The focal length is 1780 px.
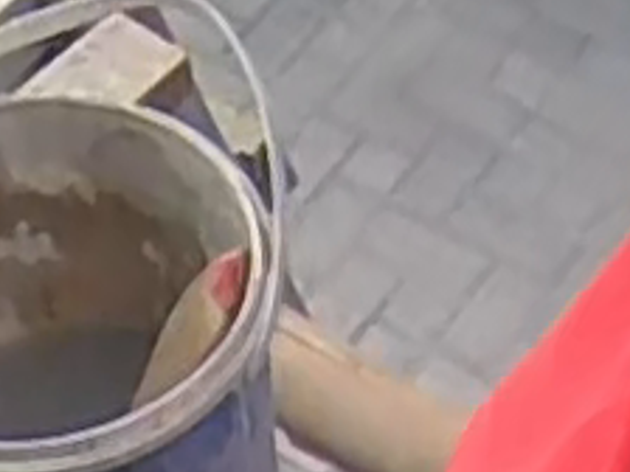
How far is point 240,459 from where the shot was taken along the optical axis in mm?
674

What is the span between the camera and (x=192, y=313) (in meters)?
0.69

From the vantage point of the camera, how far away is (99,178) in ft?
2.40

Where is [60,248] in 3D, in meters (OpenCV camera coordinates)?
(-0.109, 0.005, 0.756)

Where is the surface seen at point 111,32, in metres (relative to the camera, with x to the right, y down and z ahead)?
(-0.099, -0.099, 0.866)

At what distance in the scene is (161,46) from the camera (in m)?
0.88

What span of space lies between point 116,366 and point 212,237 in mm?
109

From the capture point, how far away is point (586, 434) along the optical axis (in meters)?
0.37

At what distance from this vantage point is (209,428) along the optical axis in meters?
0.64

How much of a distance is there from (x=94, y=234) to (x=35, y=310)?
2.02 inches

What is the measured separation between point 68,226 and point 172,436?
0.530 feet

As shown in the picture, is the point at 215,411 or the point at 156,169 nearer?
the point at 215,411

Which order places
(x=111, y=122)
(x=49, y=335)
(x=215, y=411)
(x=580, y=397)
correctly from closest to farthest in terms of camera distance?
(x=580, y=397) < (x=215, y=411) < (x=111, y=122) < (x=49, y=335)

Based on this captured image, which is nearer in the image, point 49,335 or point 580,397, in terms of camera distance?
point 580,397

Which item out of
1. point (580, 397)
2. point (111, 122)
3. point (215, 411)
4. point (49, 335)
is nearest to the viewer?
point (580, 397)

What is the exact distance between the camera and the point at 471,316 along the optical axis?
227.3 cm

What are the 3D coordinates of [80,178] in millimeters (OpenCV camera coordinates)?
(-96, -24, 729)

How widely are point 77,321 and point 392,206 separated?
171.5 centimetres

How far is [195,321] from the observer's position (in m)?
0.69

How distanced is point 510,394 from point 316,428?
427 mm

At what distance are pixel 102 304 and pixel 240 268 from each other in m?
0.12

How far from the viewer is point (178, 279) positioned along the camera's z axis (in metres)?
0.76
